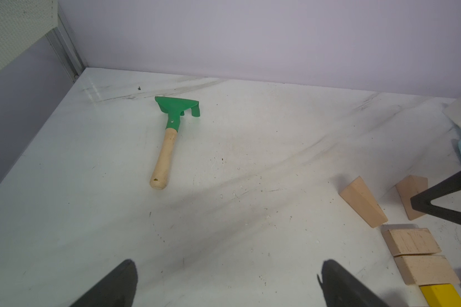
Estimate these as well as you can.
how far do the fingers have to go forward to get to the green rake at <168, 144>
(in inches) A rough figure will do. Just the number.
8

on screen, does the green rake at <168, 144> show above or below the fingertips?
above

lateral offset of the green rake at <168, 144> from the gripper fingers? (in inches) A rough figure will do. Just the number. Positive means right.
-4

